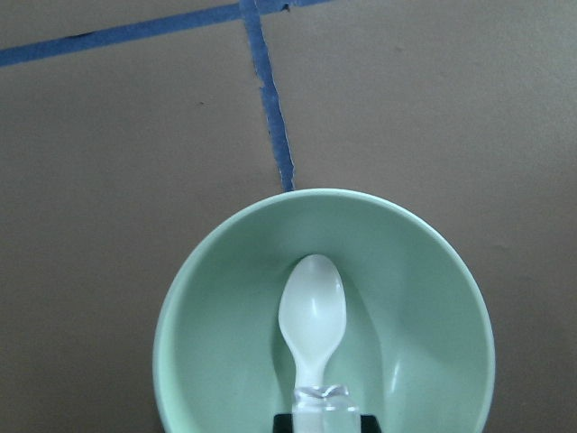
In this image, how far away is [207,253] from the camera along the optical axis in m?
0.169

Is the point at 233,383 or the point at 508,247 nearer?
the point at 233,383

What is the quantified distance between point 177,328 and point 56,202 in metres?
0.106

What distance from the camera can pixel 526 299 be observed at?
226mm

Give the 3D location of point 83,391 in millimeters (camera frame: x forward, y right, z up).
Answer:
(211, -105, -90)

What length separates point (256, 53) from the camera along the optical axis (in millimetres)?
234

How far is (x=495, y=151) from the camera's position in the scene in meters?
0.234

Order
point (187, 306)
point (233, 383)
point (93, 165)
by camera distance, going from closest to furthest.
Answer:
point (187, 306) → point (233, 383) → point (93, 165)

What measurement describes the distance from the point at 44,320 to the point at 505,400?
0.244m

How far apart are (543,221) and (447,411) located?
0.120 meters

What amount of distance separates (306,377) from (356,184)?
10.4cm

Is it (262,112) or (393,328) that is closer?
(393,328)

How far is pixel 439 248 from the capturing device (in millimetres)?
171

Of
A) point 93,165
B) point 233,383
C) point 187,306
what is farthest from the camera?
point 93,165

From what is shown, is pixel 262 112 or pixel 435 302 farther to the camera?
pixel 262 112

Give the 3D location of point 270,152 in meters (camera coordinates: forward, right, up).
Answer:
(0.228, -0.010, 0.035)

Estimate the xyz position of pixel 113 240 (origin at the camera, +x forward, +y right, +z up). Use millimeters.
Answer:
(220, -93, -13)

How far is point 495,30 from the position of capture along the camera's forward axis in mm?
242

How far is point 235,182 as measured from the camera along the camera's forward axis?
0.741 feet

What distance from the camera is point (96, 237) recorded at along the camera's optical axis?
220mm

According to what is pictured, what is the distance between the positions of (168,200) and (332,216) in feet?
0.306

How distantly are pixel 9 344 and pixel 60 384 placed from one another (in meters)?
0.034

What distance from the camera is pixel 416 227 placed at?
0.563ft
